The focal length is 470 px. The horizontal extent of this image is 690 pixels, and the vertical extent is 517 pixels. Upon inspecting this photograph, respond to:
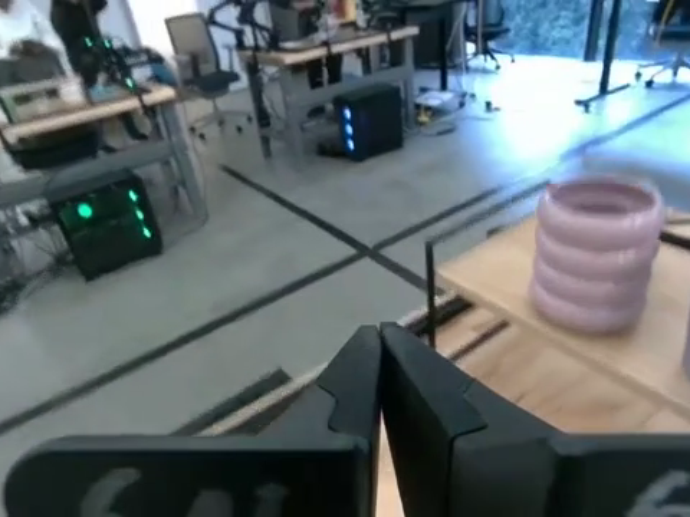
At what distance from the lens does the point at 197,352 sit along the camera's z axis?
1.831 meters

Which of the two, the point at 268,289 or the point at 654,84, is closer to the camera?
the point at 268,289

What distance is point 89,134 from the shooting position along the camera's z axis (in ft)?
8.295

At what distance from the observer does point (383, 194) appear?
2.996 m

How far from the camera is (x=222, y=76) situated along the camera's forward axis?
3.865 meters

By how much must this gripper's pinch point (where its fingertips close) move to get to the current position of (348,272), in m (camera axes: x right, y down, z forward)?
(0.008, 0.047, 2.150)

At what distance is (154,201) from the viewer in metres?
2.955

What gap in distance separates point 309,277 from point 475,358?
1684 millimetres

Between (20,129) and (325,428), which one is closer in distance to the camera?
(325,428)

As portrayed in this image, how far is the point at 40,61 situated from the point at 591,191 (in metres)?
2.784

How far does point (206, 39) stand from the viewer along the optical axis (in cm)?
374.7

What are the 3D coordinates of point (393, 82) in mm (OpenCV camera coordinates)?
(359, -1327, 3530)

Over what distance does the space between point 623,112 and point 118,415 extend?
4127 mm

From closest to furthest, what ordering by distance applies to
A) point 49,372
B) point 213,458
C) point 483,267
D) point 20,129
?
point 213,458
point 483,267
point 49,372
point 20,129

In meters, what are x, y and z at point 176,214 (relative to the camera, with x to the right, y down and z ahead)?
(-1.094, -0.283, 2.981)

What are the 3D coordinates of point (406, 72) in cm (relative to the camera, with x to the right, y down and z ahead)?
(45.8, -140.6, 353.9)

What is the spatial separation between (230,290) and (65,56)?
1.565 meters

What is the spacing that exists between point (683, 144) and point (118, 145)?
353.9 cm

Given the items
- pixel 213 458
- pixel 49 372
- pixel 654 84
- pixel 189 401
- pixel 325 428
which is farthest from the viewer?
pixel 654 84

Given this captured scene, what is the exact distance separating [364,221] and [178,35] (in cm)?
229.5

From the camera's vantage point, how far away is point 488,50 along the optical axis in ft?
16.393

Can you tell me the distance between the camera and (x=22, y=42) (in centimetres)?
247.4

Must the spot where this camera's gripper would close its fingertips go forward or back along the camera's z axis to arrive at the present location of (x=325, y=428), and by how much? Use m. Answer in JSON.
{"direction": "back", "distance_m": 0.051}

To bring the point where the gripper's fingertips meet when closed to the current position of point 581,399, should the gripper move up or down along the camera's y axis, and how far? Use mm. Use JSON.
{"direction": "down", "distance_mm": 136}

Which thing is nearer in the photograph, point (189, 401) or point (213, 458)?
point (213, 458)

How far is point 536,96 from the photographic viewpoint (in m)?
4.366

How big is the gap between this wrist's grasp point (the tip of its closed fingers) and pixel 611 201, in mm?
346
